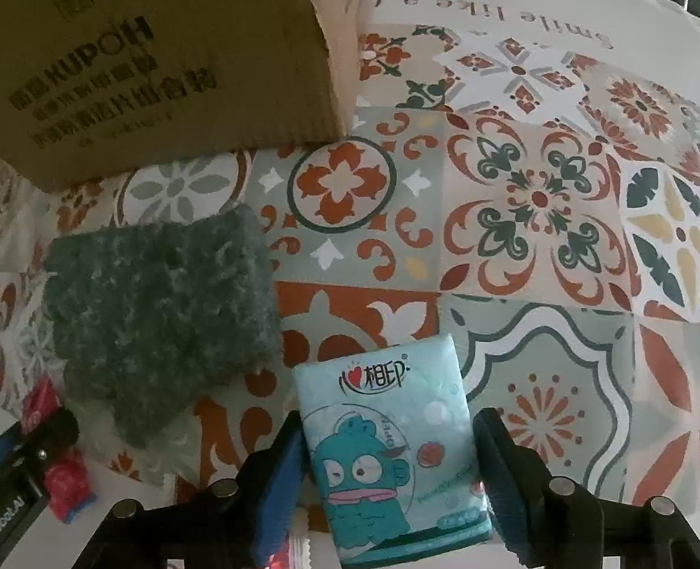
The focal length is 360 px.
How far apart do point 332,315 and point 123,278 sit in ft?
0.305

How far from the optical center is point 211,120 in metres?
0.146

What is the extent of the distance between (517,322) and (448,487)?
71mm

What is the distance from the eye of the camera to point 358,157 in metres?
0.164

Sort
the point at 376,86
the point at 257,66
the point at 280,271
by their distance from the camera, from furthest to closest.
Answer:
the point at 376,86 > the point at 280,271 > the point at 257,66

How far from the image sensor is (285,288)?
0.486ft

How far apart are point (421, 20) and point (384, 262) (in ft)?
0.618

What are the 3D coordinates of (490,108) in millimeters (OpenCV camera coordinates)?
(71, -96, 166)

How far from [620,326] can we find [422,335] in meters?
0.090

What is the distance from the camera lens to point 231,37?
0.100 metres

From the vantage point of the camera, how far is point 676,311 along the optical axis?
0.397ft

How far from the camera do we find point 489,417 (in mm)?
98

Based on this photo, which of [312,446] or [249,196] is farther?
[249,196]

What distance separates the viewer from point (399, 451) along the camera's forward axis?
0.318 ft

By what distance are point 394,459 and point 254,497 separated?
0.044 metres

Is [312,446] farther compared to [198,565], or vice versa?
[312,446]

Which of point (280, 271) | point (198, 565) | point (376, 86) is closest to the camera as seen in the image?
point (198, 565)

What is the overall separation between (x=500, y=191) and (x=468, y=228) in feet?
0.086

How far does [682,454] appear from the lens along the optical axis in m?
0.100

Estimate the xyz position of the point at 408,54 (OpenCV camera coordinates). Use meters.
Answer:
(0.031, -0.142, 0.187)

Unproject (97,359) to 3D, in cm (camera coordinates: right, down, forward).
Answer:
(-11.0, 2.8, 12.5)

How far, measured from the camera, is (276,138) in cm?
16.0

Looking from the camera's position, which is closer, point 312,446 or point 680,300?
point 312,446
